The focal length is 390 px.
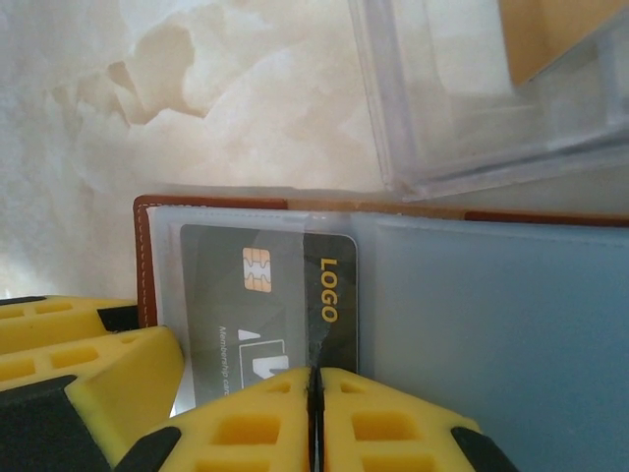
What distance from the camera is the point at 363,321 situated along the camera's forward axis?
0.090 meters

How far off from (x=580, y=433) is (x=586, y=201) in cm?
4.4

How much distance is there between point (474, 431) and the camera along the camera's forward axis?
0.062 m

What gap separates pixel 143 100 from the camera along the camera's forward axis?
12.2cm

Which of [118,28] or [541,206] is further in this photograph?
[118,28]

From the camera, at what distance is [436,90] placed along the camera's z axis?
0.256 feet

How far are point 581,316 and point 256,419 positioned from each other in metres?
0.062

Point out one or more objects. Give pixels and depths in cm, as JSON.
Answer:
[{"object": "black card", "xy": [266, 306], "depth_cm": 10.1}]

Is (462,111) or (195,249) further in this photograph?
(195,249)

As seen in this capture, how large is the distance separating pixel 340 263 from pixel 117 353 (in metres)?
0.060

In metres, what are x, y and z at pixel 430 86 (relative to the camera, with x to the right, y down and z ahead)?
(0.024, -0.032, 0.079)

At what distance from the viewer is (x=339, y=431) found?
0.205 ft

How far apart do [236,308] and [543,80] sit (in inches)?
3.43

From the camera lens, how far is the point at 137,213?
123mm

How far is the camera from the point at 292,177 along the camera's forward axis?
0.326ft

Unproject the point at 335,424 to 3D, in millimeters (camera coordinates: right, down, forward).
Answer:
(4, 31, 65)

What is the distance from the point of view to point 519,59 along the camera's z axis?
0.216 ft
